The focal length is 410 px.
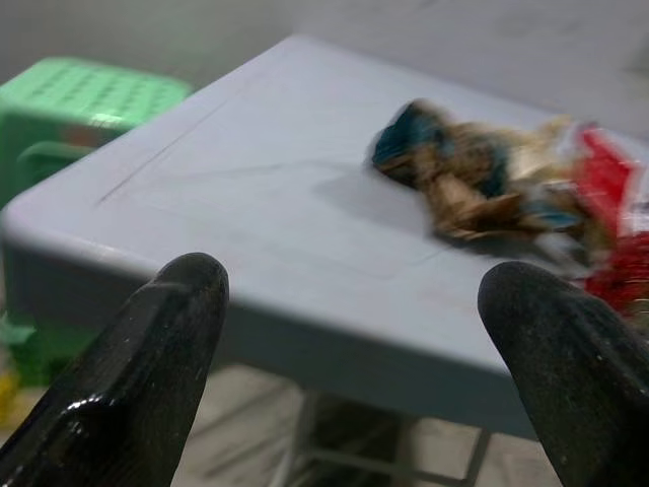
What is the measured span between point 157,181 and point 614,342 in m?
0.217

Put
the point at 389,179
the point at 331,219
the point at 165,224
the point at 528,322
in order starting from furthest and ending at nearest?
the point at 389,179, the point at 331,219, the point at 165,224, the point at 528,322

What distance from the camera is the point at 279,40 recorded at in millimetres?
859

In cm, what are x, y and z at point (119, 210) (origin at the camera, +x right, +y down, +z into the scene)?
(-9.8, -1.6, 19.3)

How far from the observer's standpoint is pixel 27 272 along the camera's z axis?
6.80 inches

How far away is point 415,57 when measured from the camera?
34.47 inches

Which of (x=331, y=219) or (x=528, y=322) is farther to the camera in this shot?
(x=331, y=219)

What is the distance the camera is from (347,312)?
0.177m

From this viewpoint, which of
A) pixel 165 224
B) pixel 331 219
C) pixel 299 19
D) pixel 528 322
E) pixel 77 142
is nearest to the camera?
pixel 528 322

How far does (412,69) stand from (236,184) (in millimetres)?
752

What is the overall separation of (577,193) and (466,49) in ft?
2.319

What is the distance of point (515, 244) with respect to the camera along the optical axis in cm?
27.5

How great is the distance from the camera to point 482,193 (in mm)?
293

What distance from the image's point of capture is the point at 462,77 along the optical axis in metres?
0.886

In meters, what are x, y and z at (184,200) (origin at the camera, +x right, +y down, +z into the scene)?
(-0.076, -0.023, 0.216)

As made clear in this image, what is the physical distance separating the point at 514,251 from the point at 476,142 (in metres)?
0.079

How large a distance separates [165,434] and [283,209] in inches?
6.95

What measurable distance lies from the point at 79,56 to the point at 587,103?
1.101 m

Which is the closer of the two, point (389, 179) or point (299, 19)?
point (389, 179)

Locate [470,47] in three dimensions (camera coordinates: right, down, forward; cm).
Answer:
(29.7, -41.4, 86.4)

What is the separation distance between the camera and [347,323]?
0.175 m

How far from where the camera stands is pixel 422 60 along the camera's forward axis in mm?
878

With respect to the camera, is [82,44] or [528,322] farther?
[82,44]
